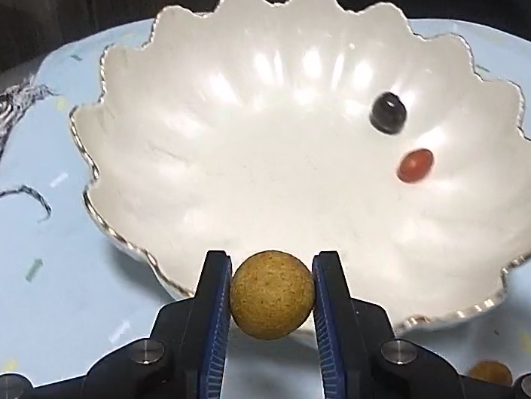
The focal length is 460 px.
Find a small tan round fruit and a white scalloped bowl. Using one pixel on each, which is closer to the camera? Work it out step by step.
Small tan round fruit: pixel (270, 286), depth ≈ 10.7 cm
White scalloped bowl: pixel (232, 136), depth ≈ 32.4 cm
Comparison: 10.7 < 32.4
Answer: small tan round fruit
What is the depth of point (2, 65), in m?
0.435
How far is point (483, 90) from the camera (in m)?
0.308
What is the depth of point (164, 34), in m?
0.315
